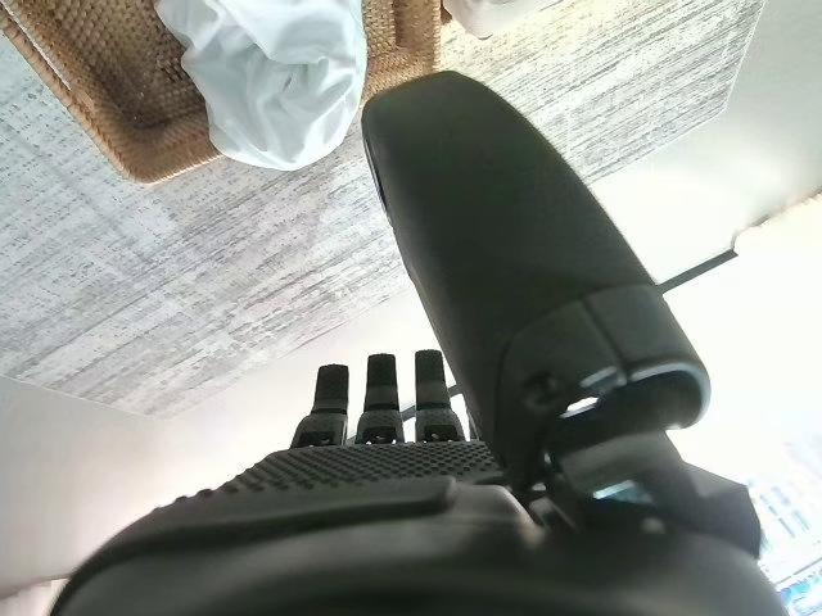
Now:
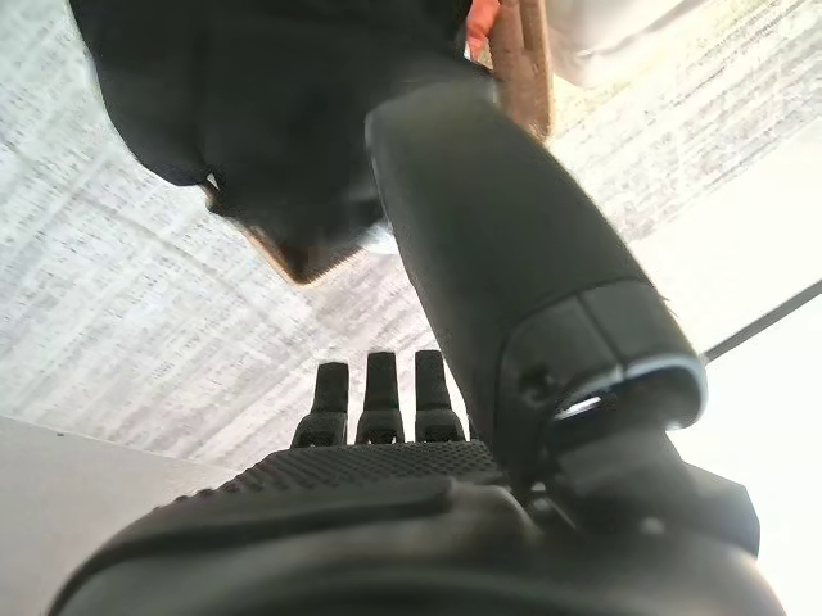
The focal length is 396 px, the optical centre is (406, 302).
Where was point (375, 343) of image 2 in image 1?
[255, 276]
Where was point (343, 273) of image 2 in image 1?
[217, 190]
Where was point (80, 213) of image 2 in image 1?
out of view
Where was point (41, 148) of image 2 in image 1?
out of view
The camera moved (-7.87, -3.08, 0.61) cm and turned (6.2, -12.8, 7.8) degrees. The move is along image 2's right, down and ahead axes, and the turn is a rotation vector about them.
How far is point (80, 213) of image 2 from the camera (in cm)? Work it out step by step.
Match in image 1: out of view, so can't triangulate
Depth by eye ≈ 69.2 cm
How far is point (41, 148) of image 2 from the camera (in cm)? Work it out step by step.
Match in image 1: out of view, so can't triangulate
Depth by eye ≈ 61.3 cm
